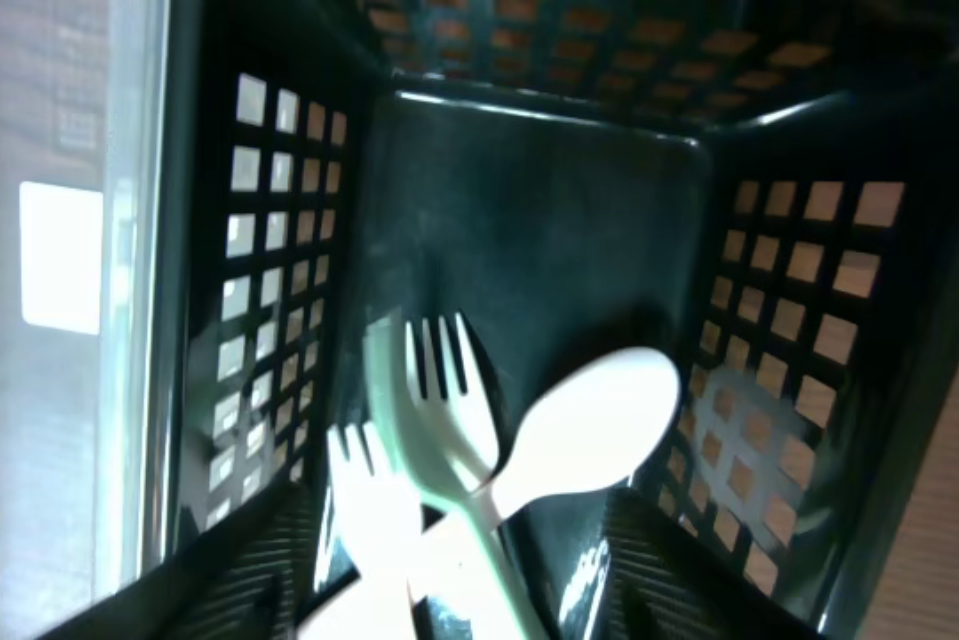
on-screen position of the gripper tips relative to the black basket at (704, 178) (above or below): Below
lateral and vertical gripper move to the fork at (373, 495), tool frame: Left by 23 mm and down by 43 mm
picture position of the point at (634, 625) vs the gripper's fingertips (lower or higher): Lower
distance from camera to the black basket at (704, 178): 162 mm
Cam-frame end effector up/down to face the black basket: Up
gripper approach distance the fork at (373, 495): 57 mm
